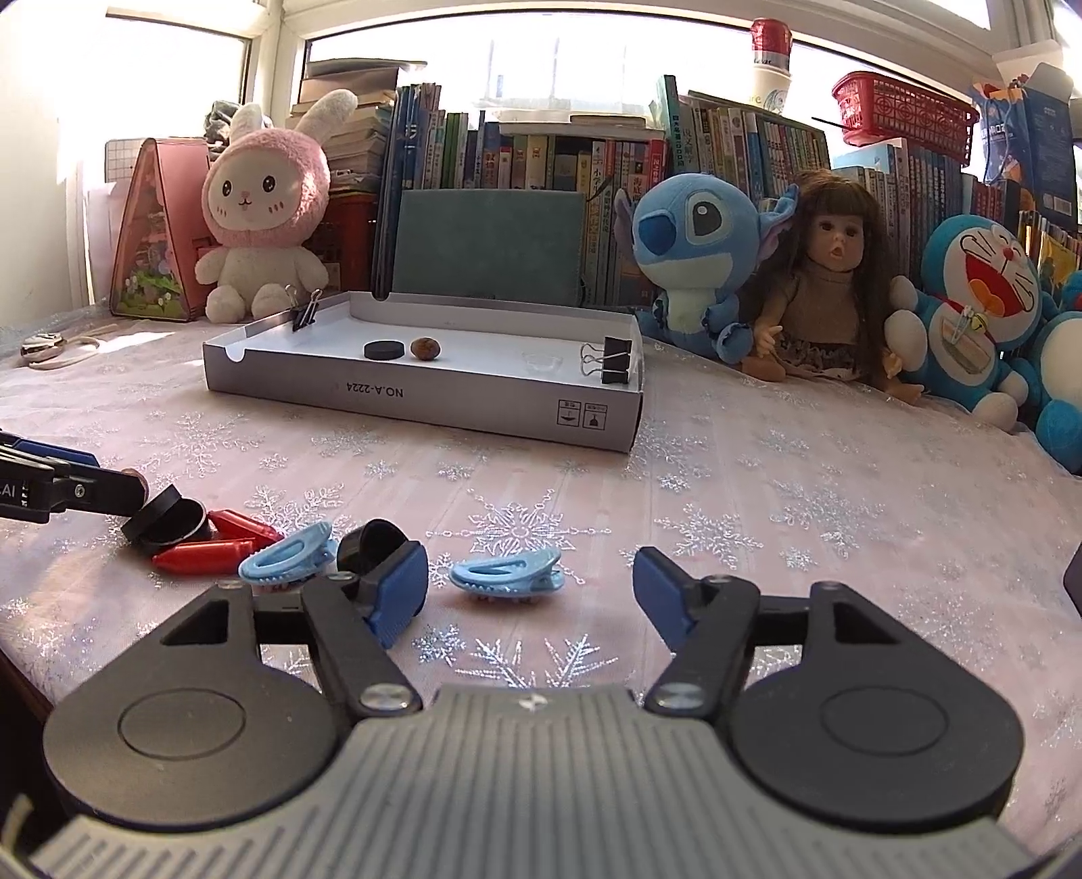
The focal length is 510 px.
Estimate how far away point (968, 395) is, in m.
0.398
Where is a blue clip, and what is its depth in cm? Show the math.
Position in the image: (524, 575)
Endpoints: (457, 586), (556, 570)
Apparent span = sqrt((556 - 457)^2 + (586 - 570)^2) = 100 px
True span ≈ 3.4 cm
Distance from the camera = focal length * true span / apparent span = 510 * 3.4 / 100 = 17.3 cm
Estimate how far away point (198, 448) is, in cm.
24.2
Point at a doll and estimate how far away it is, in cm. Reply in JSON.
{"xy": [824, 285], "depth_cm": 44.5}
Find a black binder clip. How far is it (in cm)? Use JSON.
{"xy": [610, 361], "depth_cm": 37.3}
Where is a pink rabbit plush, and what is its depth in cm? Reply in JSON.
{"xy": [268, 187], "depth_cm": 45.5}
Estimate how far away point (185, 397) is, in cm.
30.1
